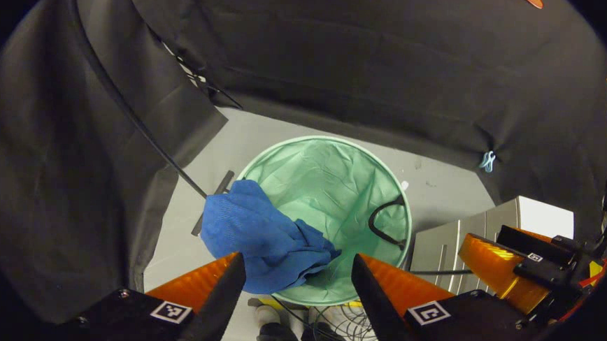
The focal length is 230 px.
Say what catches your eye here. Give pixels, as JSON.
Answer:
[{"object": "green laundry hamper", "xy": [345, 164]}]

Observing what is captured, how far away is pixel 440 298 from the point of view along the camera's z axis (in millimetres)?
80

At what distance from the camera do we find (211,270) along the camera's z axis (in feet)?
0.388

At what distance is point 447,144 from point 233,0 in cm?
97.4

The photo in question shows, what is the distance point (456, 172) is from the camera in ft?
3.068

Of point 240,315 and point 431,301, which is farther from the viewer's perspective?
point 240,315

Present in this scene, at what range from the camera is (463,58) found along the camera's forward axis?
16.87 inches

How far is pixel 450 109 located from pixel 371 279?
2.512 feet

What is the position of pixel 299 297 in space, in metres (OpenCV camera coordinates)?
(-0.006, 0.231, 0.305)

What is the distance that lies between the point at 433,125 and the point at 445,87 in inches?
8.43

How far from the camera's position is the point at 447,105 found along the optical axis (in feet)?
2.026

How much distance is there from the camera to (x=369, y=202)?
462 mm

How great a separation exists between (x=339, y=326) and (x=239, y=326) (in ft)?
1.163

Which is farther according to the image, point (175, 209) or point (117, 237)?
point (175, 209)

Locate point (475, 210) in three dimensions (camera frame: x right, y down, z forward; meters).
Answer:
(0.851, 0.234, 0.850)

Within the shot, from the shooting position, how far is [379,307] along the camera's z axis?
90 mm

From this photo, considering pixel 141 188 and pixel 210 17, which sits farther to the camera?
pixel 141 188

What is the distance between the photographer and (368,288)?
11.3 centimetres
